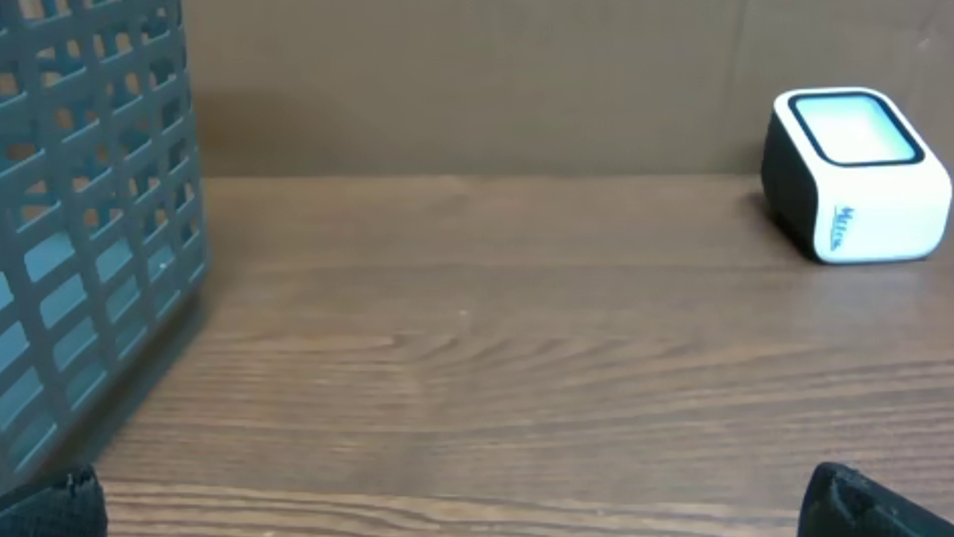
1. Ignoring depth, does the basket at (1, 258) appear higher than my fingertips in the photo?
yes
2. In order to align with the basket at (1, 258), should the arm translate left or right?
left
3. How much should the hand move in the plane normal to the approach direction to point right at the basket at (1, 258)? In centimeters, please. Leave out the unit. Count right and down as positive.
(-16.3, 3.1)
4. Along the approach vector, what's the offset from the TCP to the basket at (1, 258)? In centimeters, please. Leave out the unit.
14.8
